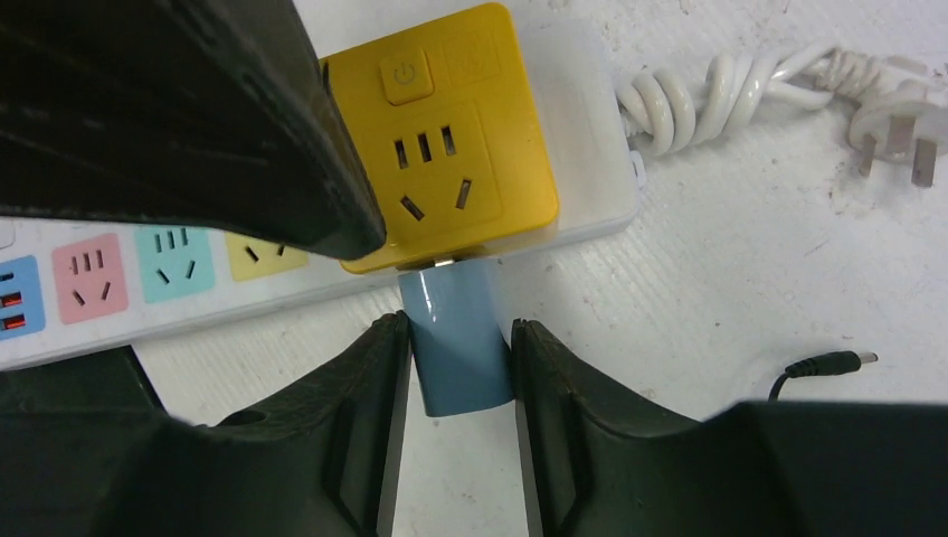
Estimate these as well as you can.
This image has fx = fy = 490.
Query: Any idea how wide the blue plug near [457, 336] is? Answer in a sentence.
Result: The blue plug near [457, 336] measures 0.025 metres across.
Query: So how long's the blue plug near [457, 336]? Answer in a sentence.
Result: At full length, the blue plug near [457, 336] measures close to 0.041 metres.
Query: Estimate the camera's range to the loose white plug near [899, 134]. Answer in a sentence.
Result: The scene depth at the loose white plug near [899, 134] is 0.178 metres.
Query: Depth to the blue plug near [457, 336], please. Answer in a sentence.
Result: The range from the camera to the blue plug near [457, 336] is 0.132 metres.
